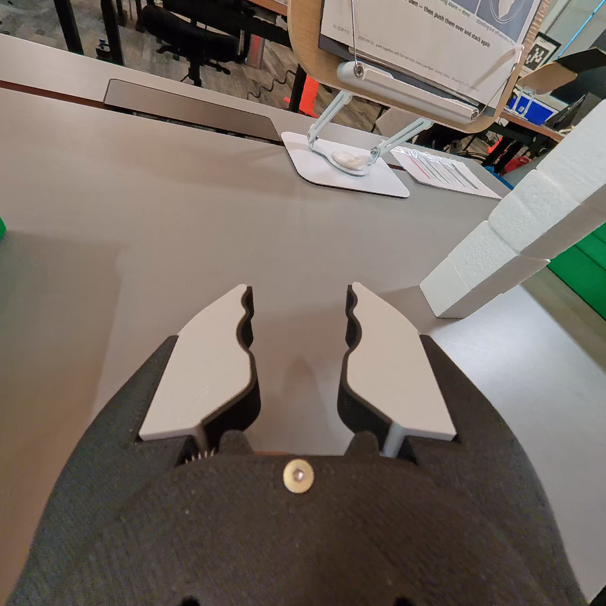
Could you estimate how far point (68, 129) is from the camera?
Options: 289 millimetres | 83 millimetres | 45 millimetres | 155 millimetres
Answer:
289 millimetres
Estimate the camera's range to the grey table located at (196, 213).
Options: 29 millimetres | 272 millimetres | 130 millimetres | 62 millimetres
Answer:
272 millimetres
From where this photo was taken, how far away is the laminated sheet located at (446, 174)?
Options: 625 millimetres | 145 millimetres | 1299 millimetres | 301 millimetres
Answer:
625 millimetres
which of point (380, 63) and point (453, 382) does the camera see from farther away
Options: point (453, 382) | point (380, 63)
Answer:
point (380, 63)
What is the distance between point (398, 400) and point (208, 282), measured point to point?
Options: 941 millimetres | 429 millimetres | 89 millimetres | 196 millimetres
Answer:
196 millimetres
Distance of point (398, 400) from the lens?
Options: 37 millimetres | 19 millimetres | 69 millimetres
Answer:
69 millimetres
